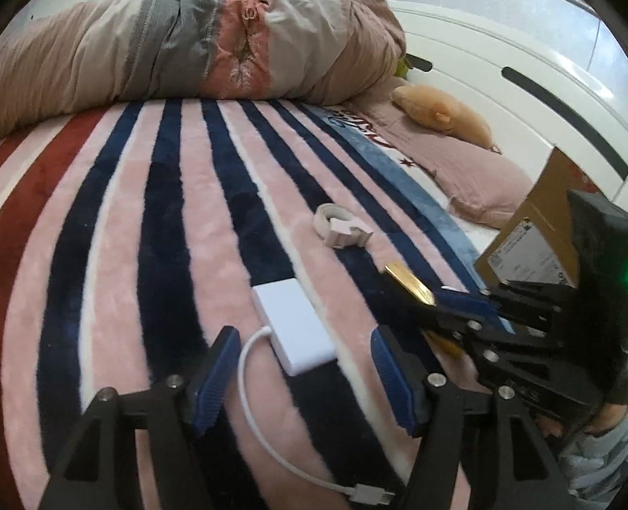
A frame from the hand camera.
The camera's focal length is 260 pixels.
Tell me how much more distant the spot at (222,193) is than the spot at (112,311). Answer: ~3.8 in
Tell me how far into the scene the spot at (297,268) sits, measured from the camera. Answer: ~6.7 in
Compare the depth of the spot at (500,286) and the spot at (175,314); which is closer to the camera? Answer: The spot at (175,314)
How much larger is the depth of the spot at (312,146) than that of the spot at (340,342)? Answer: ~7.7 in
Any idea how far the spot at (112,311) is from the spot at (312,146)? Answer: ~12.4 in
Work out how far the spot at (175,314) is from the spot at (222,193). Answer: ~4.6 in
